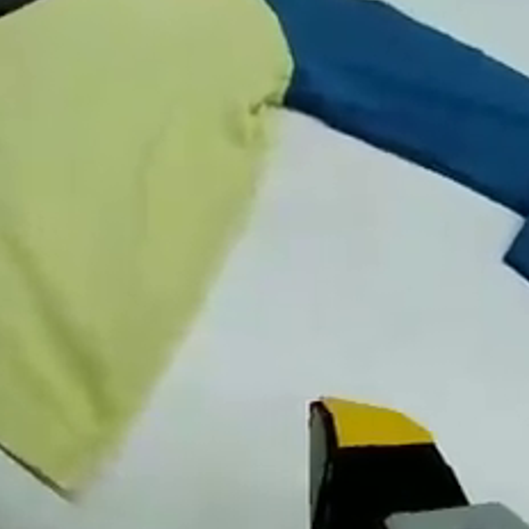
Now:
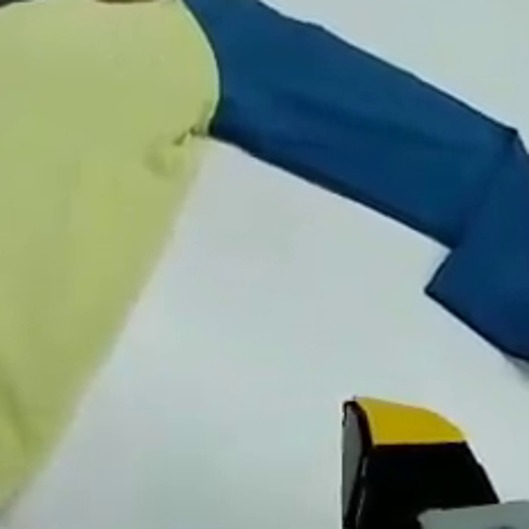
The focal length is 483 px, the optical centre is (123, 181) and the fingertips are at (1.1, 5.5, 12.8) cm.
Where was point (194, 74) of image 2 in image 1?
[265, 47]
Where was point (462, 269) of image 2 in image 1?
out of view
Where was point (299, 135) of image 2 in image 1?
[373, 106]
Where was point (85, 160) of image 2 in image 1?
[159, 132]
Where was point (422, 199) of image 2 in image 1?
[495, 169]
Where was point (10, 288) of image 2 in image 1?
[85, 261]
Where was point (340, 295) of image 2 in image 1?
[420, 264]
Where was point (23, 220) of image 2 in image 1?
[97, 191]
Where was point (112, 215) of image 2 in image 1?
[190, 185]
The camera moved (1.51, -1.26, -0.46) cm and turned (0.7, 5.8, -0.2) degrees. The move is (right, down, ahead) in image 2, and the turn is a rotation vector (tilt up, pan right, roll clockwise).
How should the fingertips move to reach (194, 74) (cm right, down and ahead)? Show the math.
Same point in image 1: (265, 47)
Lens distortion: too large to triangulate
Depth by eye ≈ 32.7 cm
Right of the camera ≈ 5.0 cm
Down from the camera ≈ -7.5 cm
Offset = (right, down, depth) - fingertips = (5.0, -7.5, 32.7) - (1.1, 5.5, 12.8) = (3.9, -13.0, 19.9) cm
Between the fingers? no
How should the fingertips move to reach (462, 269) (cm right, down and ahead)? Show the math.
Same point in image 1: out of view, so can't triangulate
Depth by eye ≈ 18.9 cm
Right of the camera ≈ 16.4 cm
Down from the camera ≈ 4.3 cm
Offset = (right, down, depth) - fingertips = (16.4, 4.3, 18.9) - (1.1, 5.5, 12.8) = (15.3, -1.2, 6.1) cm
Between the fingers? no
